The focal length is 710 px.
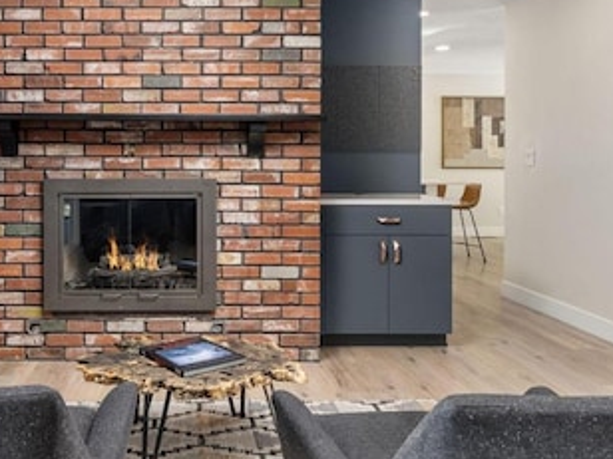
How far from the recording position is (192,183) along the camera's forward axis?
151 inches

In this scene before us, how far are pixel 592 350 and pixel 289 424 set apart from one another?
10.9 ft

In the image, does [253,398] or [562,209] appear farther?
[562,209]

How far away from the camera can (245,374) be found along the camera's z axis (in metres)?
2.38

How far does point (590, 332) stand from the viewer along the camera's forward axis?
4.98m

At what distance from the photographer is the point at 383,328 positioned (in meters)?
4.34

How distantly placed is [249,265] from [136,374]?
1709 mm

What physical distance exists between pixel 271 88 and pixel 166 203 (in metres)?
0.86

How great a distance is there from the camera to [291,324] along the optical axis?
4.03m

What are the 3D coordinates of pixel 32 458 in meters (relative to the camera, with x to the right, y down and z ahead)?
(-0.44, 0.37, 1.10)

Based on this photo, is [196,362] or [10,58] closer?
[196,362]

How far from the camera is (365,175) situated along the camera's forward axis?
5.03 m

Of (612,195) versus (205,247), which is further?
(612,195)

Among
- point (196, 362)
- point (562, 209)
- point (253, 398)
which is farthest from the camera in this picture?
point (562, 209)

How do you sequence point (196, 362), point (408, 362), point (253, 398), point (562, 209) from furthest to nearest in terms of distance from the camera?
point (562, 209), point (408, 362), point (253, 398), point (196, 362)

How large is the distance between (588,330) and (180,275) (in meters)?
2.72

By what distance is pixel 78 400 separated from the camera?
125 inches

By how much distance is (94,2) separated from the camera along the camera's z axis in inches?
144

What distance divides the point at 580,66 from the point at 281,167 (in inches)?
90.3

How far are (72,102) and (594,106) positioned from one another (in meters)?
3.28

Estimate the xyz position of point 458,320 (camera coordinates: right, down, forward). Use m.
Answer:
(1.01, 0.62, 5.21)

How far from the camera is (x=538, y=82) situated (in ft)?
18.3

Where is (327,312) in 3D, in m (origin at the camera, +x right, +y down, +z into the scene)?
(0.10, 0.49, 4.27)
